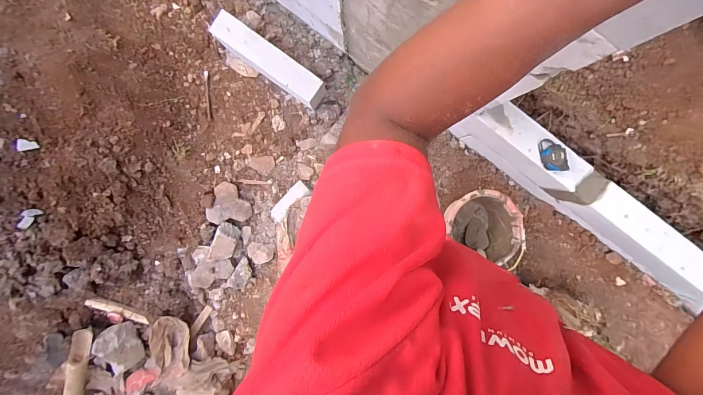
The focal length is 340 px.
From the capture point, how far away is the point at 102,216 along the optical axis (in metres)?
1.384

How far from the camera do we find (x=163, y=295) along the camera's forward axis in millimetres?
1492

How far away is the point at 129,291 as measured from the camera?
148.3 cm

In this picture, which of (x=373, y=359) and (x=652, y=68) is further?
(x=652, y=68)

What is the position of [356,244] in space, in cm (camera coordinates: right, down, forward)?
(0.3, 2.8, 20.9)

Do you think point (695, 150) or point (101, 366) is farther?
point (101, 366)

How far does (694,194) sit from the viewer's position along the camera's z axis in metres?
1.266

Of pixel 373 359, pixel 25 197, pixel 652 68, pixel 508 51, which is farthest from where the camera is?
pixel 25 197

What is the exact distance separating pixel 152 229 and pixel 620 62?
1.881m

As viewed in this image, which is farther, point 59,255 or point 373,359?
point 59,255

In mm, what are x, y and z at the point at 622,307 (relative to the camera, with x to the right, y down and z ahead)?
(1049, 427, 1331)

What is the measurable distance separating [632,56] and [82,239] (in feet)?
6.710

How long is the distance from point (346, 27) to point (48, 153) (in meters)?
1.225

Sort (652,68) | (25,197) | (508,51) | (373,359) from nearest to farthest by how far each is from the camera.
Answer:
(373,359)
(508,51)
(652,68)
(25,197)

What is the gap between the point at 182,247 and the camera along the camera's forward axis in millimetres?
1523

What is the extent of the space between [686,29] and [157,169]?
1.911 m

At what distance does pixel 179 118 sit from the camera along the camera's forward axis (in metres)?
1.450

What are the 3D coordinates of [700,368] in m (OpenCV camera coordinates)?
(0.307, 0.151, 0.303)

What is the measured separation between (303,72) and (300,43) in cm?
25.2

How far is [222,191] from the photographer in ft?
4.930

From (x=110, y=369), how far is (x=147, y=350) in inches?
5.48

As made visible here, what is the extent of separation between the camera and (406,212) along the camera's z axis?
0.748 ft

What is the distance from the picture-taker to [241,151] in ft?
5.001
